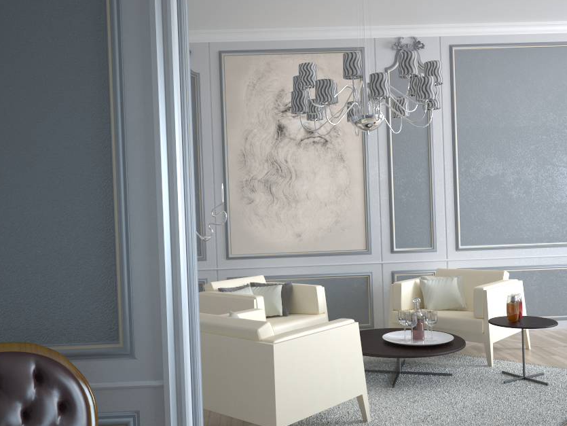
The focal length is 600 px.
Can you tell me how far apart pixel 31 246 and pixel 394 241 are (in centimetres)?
408

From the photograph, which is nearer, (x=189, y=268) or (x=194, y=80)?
(x=189, y=268)

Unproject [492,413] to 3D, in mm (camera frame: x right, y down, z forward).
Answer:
(1128, 1081, 3249)

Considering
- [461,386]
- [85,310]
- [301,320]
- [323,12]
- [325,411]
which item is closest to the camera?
[85,310]

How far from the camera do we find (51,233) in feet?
5.47

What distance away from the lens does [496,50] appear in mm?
5441

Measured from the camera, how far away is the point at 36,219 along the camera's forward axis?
5.47 feet

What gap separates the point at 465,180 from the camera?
5425 millimetres

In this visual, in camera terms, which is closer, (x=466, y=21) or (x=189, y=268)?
(x=189, y=268)

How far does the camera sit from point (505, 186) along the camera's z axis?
5442 mm

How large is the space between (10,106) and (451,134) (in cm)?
441

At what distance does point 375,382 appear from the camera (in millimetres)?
3902

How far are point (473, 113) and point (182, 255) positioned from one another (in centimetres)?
435

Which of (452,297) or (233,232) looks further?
(233,232)

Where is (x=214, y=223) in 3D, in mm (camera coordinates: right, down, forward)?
(-554, 82, 4807)

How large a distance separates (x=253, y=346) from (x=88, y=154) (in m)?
1.42

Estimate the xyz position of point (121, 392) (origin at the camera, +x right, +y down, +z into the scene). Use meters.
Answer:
(-0.45, 0.50, 1.68)

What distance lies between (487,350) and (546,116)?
2.40 metres

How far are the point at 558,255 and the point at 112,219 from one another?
481cm

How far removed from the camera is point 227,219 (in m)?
5.31

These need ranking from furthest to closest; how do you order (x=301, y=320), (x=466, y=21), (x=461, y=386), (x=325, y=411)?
(x=466, y=21) > (x=301, y=320) > (x=461, y=386) > (x=325, y=411)

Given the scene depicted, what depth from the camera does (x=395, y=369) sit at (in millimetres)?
4203

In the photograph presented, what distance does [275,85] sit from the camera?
535 cm
